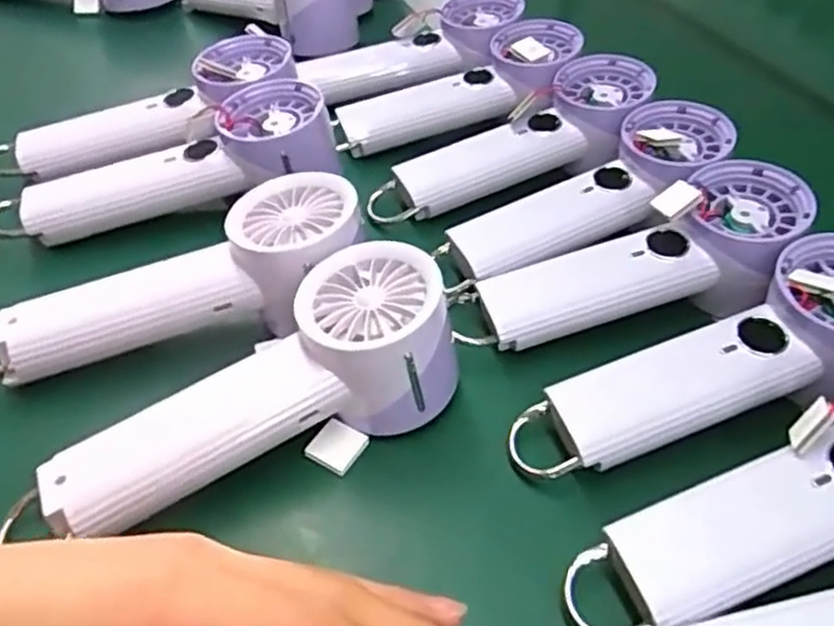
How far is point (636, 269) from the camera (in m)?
0.358
